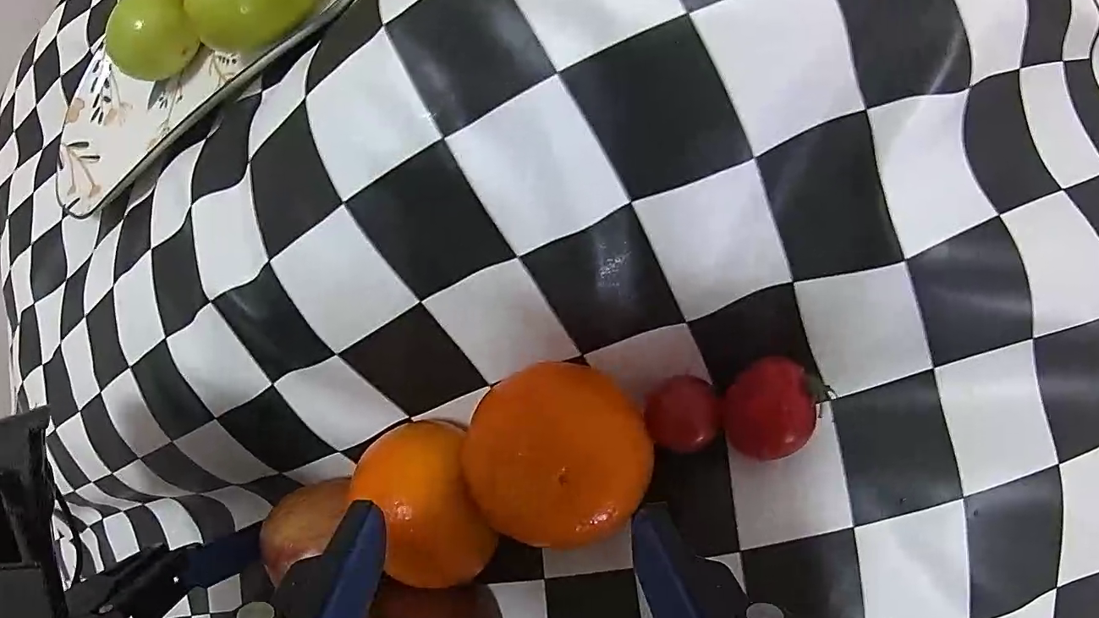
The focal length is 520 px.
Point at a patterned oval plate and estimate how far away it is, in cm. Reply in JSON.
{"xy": [121, 125], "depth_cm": 24.7}
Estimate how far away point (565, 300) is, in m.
0.167
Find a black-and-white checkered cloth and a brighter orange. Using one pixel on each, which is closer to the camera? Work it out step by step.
Black-and-white checkered cloth: at (685, 87), depth ~ 11.6 cm
Brighter orange: at (558, 454), depth ~ 16.0 cm
Compare the depths: 11.6 < 16.0
Answer: black-and-white checkered cloth
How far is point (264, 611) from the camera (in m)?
0.075
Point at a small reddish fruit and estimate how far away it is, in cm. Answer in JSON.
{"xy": [774, 400], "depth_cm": 14.4}
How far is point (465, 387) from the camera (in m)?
0.198
